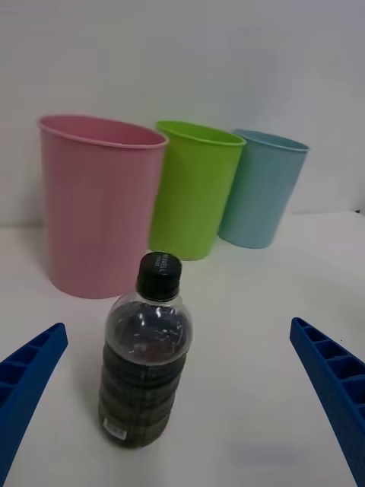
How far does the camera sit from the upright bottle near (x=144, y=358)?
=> 209 millimetres
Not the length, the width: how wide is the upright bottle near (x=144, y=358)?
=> 64 millimetres
